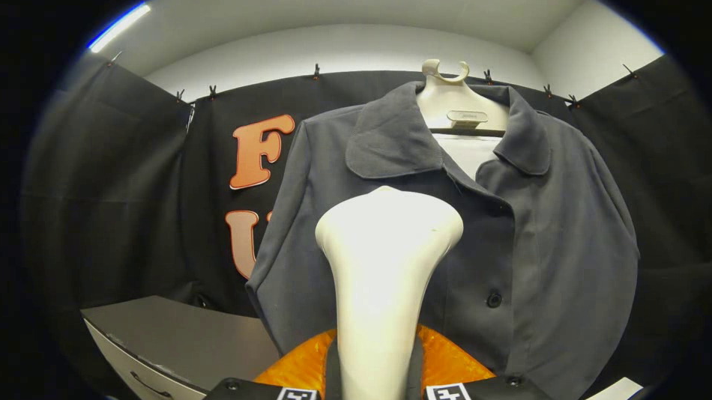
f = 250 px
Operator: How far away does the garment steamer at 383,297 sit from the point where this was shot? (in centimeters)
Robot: around 10.7 centimetres
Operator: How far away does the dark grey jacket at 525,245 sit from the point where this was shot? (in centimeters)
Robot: around 18.7 centimetres
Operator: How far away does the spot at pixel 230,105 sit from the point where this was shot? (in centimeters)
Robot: around 105.6 centimetres
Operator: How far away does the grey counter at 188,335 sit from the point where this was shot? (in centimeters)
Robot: around 31.9 centimetres
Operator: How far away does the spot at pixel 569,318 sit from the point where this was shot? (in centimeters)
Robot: around 14.9 centimetres
